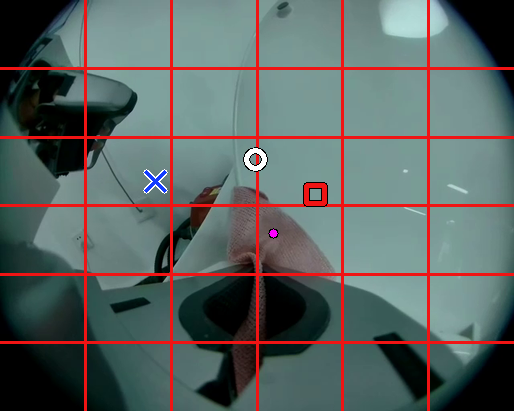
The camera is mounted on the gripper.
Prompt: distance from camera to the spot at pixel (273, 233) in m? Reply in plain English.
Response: The distance between the lens and the spot at pixel (273, 233) is 0.118m.

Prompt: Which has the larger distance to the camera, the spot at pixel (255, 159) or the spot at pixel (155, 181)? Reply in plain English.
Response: Between the spot at pixel (255, 159) and the spot at pixel (155, 181), the one lying at greater depth is the spot at pixel (155, 181).

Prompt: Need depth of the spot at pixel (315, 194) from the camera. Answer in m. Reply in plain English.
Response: Seen from the camera, the spot at pixel (315, 194) lies at a depth of 0.097m.

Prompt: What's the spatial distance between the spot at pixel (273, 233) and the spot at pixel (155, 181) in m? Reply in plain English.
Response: Measured in 3D, the distance from the spot at pixel (273, 233) to the spot at pixel (155, 181) is 0.579m.

